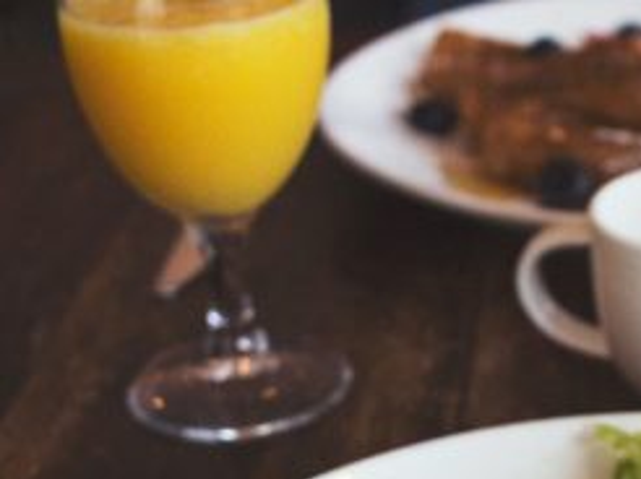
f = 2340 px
[request] How long is the glass base in reality?
[reply] 0.06 metres.
